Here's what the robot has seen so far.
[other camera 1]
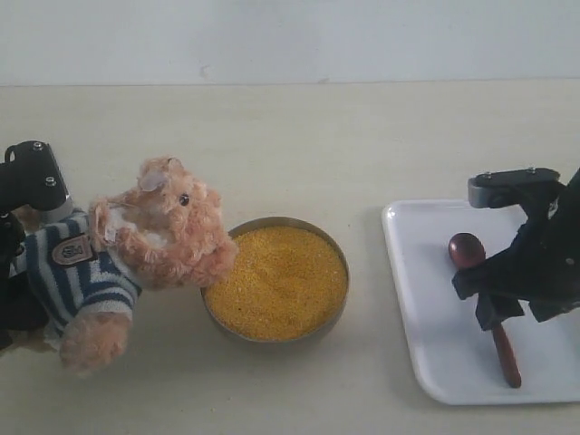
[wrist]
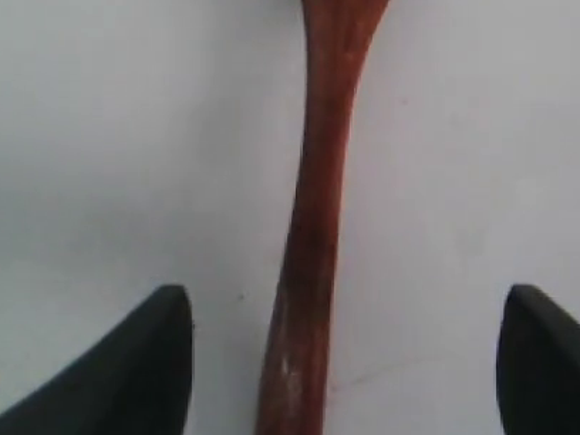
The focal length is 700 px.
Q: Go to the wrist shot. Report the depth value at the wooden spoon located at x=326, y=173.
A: about 5.3 inches
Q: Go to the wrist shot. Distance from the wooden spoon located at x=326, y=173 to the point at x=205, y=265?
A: about 1.5 inches
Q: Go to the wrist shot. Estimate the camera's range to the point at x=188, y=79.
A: about 5.7 inches
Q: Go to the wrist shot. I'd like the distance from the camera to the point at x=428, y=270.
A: about 5.9 inches
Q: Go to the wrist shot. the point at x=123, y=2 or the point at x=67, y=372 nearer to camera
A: the point at x=67, y=372
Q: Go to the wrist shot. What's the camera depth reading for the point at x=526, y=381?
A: about 4.2 inches
